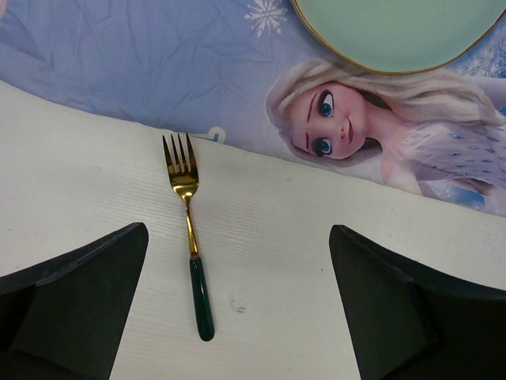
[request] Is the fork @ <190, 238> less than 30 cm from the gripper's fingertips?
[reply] Yep
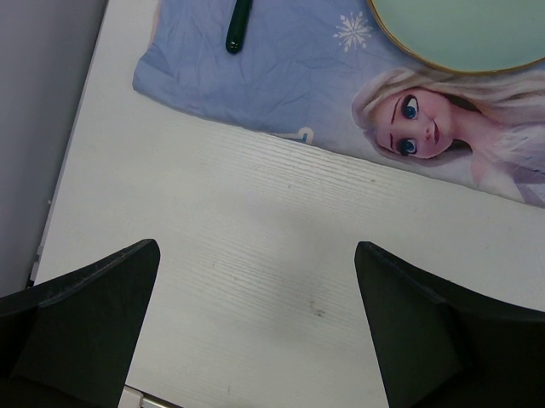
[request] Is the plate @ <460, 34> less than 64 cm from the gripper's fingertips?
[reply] Yep
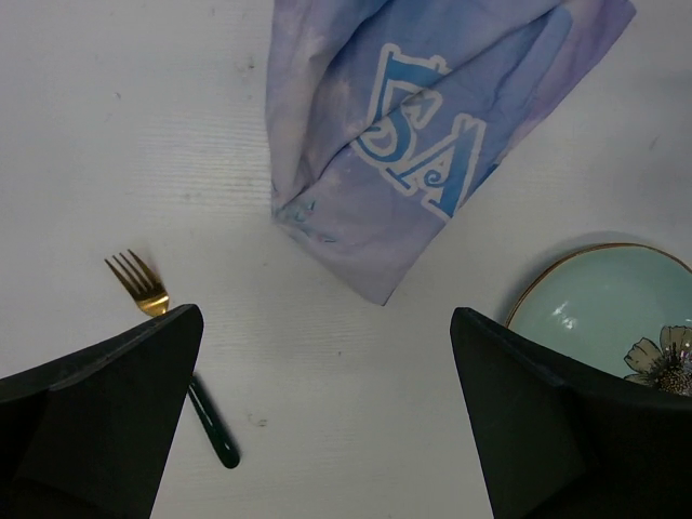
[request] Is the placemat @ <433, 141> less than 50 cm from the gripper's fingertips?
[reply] Yep
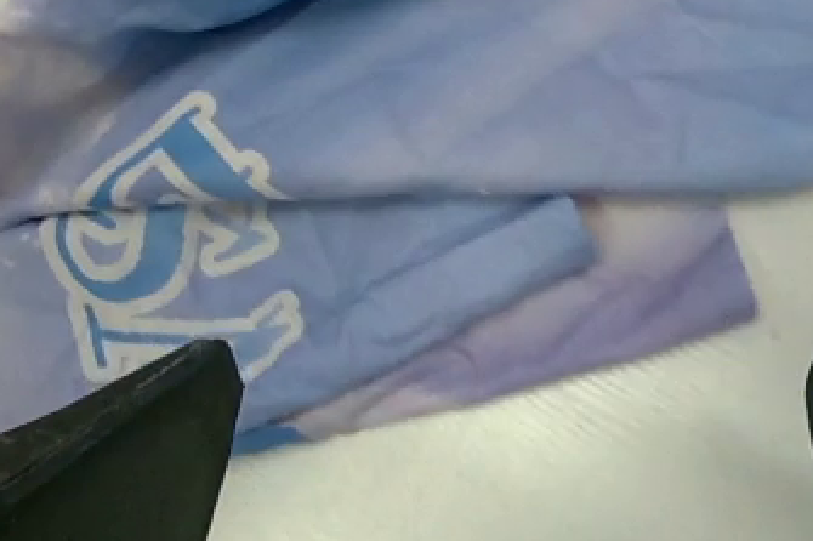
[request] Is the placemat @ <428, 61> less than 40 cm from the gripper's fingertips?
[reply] Yep
